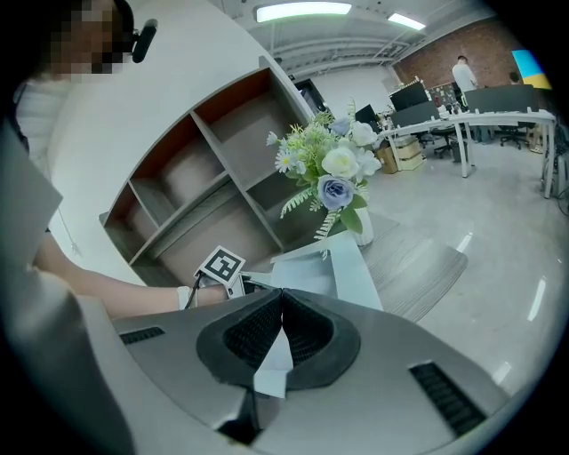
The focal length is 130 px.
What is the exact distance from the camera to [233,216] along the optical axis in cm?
49.6

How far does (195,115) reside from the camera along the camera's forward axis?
262mm

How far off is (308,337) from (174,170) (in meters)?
0.621

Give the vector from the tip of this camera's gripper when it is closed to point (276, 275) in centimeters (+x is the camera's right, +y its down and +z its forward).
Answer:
(-2.0, 9.7, 26.7)

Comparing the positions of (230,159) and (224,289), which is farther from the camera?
(230,159)

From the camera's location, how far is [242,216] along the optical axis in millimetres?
501

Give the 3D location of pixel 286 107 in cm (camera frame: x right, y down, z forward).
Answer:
(0.4, -37.4, 34.7)

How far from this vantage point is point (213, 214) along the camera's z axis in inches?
18.99

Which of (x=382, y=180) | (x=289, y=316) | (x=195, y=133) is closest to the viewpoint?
(x=289, y=316)

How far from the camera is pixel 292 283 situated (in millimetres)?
330

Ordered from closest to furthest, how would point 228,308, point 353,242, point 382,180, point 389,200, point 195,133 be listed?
point 228,308 → point 353,242 → point 195,133 → point 389,200 → point 382,180

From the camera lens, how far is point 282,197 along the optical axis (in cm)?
50.0

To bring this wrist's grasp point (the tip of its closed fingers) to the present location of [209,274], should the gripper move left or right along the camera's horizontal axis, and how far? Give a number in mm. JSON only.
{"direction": "left", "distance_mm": 124}

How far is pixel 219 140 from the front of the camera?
1.300ft

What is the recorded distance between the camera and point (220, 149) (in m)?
0.322

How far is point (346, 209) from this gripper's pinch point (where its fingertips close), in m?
0.153

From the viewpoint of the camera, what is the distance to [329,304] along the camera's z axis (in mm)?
79

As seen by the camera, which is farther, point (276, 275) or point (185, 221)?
point (185, 221)

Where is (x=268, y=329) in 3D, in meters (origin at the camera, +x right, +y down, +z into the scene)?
(-0.013, 0.076, 0.082)

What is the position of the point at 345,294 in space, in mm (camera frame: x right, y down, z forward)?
(95, 111, 187)

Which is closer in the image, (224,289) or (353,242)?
(224,289)

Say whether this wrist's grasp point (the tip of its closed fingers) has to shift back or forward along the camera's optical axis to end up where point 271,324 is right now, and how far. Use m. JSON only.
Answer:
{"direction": "back", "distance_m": 0.021}

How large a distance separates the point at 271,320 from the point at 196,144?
1.858ft

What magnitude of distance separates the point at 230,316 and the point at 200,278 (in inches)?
8.04

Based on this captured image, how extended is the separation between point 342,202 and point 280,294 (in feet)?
0.390

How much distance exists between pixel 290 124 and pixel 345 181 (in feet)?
1.340

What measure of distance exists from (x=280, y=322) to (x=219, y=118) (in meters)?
0.578
